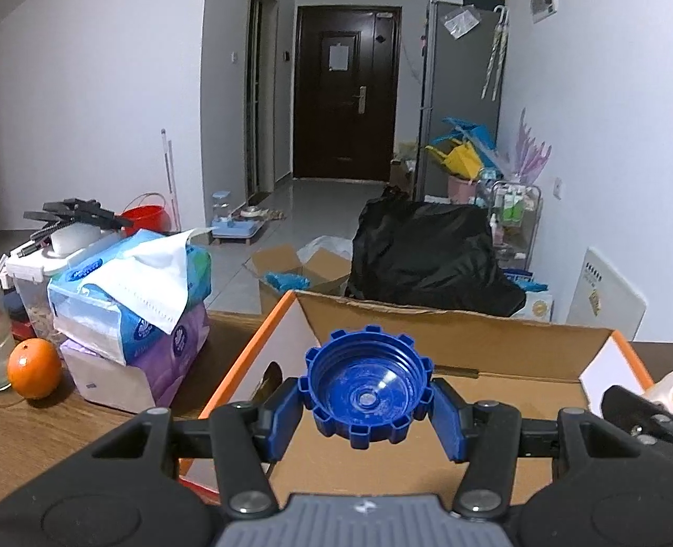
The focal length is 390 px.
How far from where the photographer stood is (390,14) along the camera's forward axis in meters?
3.66

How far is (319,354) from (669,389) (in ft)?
0.51

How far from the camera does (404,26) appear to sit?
3.69m

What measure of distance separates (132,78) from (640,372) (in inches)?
115.27

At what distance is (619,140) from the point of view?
3.194ft

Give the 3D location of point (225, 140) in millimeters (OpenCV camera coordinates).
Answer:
(-848, -1009, 2783)

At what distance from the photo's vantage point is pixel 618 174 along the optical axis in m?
0.99

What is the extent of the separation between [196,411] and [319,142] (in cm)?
439.9

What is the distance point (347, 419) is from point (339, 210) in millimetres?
3329

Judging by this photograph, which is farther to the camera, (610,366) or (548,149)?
(548,149)

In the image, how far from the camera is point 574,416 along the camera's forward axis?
8.6cm

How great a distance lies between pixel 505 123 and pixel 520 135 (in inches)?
15.01

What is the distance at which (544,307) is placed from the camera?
1448 millimetres

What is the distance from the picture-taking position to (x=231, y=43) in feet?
8.33

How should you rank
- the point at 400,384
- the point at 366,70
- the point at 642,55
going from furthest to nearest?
the point at 366,70, the point at 642,55, the point at 400,384

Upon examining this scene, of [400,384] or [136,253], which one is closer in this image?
[400,384]

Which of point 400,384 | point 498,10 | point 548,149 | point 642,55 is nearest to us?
point 400,384

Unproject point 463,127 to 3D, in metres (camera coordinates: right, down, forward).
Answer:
(0.783, -0.932, 2.275)

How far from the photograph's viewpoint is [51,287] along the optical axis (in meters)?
0.27

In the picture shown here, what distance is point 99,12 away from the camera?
1.98 m

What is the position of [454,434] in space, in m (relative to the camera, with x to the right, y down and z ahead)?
(0.034, 0.047, 0.105)

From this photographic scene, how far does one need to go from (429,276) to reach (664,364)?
1004mm

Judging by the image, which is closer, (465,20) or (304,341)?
(304,341)
